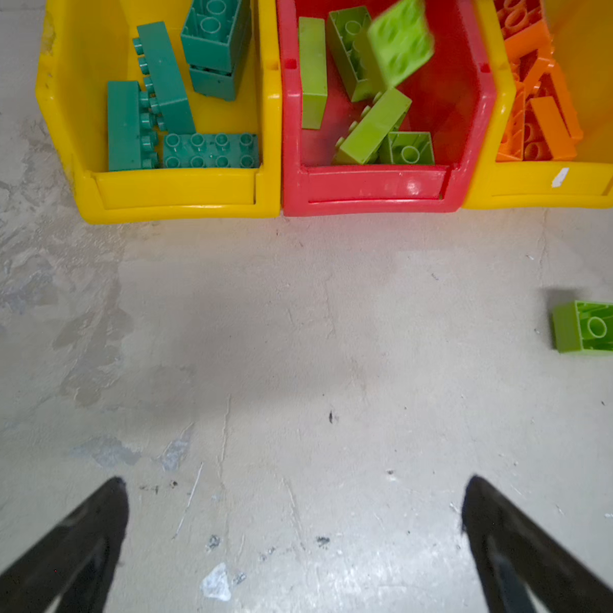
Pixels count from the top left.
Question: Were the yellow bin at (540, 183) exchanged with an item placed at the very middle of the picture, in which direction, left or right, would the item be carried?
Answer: Right

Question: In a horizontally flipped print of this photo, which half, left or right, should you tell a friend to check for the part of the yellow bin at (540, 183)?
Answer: Left

